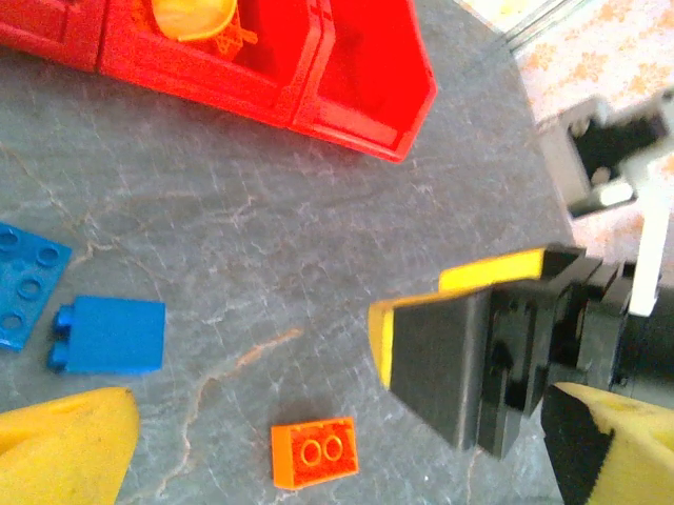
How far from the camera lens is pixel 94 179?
0.23 meters

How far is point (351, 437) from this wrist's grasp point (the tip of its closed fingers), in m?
0.18

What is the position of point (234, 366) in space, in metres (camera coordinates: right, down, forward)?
(-0.058, 0.067, 0.245)

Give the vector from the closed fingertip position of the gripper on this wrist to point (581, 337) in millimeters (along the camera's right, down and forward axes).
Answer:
(77, -8, 35)

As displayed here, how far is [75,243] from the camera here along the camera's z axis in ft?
0.70

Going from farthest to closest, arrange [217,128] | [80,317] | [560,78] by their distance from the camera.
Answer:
[560,78], [217,128], [80,317]

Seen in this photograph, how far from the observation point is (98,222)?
0.22m

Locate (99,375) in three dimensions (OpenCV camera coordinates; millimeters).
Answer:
(-114, 60, 201)

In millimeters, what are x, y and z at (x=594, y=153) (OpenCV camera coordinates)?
(91, -35, 143)

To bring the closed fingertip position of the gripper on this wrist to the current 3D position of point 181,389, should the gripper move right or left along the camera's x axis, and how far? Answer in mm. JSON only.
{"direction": "left", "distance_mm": 82}

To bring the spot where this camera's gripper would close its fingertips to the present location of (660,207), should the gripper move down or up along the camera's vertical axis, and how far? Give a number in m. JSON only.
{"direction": "up", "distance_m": 0.050}

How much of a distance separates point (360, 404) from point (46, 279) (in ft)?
0.68

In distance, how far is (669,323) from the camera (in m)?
0.14

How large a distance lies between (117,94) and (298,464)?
245mm

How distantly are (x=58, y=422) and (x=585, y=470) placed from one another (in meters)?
0.10

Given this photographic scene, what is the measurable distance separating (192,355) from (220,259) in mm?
61

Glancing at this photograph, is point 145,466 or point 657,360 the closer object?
point 657,360

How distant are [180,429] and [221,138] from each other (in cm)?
18.9

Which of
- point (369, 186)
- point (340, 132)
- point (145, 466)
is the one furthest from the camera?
point (369, 186)

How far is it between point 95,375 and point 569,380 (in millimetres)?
204

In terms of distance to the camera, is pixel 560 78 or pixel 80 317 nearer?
pixel 80 317

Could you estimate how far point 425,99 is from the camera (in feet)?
1.12

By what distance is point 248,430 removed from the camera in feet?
0.78

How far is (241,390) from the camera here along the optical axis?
24.3 cm

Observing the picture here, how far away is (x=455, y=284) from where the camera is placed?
245 mm

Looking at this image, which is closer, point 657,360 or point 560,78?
point 657,360

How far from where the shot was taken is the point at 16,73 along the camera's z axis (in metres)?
0.22
